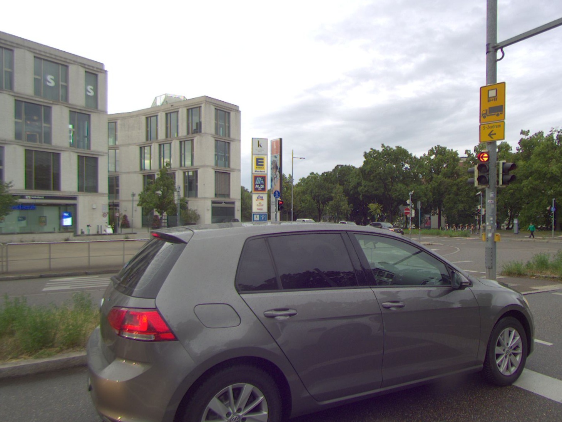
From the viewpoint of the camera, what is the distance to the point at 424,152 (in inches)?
2846

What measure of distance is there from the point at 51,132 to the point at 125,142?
22046mm

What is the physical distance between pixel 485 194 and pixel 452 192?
4.84 m

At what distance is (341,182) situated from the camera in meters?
73.7

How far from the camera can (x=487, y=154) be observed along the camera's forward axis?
5383cm

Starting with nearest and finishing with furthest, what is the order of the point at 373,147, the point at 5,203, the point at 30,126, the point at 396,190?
the point at 5,203, the point at 30,126, the point at 396,190, the point at 373,147

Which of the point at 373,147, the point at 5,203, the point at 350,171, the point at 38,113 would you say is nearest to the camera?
the point at 5,203

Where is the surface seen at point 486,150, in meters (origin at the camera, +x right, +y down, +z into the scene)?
(30.39, -8.59, 54.13)

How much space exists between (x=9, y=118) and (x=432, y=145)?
6438 cm

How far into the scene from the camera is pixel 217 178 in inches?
2015

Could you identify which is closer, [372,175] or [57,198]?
[57,198]

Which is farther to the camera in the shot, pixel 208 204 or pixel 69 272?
pixel 208 204

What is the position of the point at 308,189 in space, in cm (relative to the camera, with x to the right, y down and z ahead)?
(545, -405, 7406)

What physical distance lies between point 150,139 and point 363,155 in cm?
3405

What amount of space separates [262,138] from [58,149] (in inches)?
743

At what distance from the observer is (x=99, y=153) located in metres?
39.1

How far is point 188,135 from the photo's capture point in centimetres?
5049

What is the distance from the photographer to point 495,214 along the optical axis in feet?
168

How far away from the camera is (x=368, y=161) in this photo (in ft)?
198

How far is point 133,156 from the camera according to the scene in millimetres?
56648

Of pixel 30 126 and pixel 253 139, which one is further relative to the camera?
pixel 30 126

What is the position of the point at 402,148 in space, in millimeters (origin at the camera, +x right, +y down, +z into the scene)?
(19621, -9664, 59846)

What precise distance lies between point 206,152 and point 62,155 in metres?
16.6
